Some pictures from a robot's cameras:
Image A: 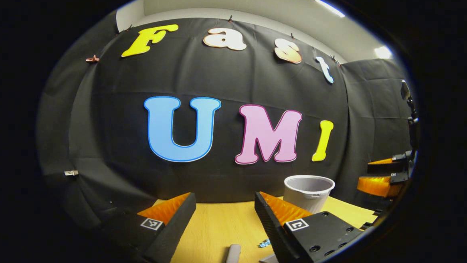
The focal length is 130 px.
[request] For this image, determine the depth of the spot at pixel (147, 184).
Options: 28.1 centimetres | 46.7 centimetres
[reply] 46.7 centimetres
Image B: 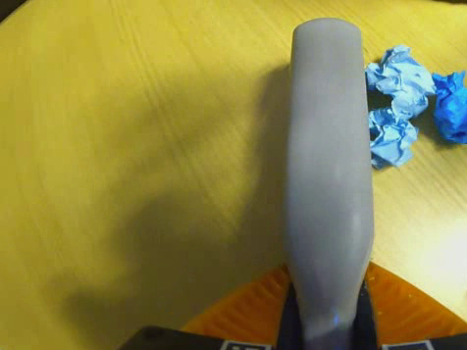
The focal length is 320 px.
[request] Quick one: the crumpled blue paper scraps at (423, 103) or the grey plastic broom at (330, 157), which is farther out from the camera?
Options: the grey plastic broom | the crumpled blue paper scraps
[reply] the crumpled blue paper scraps
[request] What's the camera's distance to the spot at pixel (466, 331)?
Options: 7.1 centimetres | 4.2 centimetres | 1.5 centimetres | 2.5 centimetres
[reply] 7.1 centimetres
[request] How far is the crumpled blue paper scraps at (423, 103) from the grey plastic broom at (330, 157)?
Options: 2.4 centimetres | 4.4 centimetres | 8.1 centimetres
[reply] 8.1 centimetres
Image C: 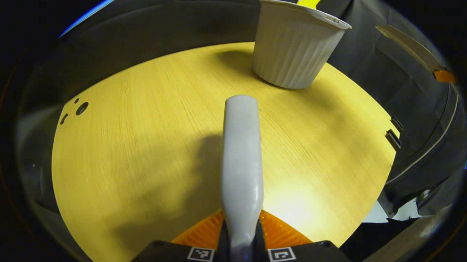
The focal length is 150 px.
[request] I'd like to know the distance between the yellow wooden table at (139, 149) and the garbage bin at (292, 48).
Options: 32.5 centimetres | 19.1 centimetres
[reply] 32.5 centimetres
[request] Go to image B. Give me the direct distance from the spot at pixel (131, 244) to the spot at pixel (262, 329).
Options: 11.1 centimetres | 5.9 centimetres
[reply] 11.1 centimetres
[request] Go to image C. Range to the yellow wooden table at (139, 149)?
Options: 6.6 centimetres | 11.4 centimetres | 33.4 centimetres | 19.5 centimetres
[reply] 19.5 centimetres
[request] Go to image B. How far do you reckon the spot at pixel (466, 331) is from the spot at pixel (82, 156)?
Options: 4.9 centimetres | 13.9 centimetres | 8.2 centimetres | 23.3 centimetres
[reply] 23.3 centimetres
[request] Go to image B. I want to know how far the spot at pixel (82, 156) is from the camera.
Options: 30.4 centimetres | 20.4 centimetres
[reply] 20.4 centimetres
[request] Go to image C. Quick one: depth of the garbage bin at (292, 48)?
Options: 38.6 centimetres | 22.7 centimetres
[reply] 22.7 centimetres
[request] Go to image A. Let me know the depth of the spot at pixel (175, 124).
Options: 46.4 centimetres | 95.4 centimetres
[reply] 46.4 centimetres
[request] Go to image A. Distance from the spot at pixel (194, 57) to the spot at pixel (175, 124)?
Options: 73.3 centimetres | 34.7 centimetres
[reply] 34.7 centimetres
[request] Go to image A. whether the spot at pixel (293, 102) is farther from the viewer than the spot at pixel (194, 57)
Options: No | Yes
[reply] Yes
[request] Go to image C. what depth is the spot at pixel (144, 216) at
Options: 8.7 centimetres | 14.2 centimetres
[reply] 14.2 centimetres
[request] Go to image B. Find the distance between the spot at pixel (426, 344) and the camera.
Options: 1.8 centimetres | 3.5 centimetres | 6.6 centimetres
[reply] 6.6 centimetres
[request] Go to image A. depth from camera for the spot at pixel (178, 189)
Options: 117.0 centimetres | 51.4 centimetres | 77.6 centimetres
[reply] 51.4 centimetres
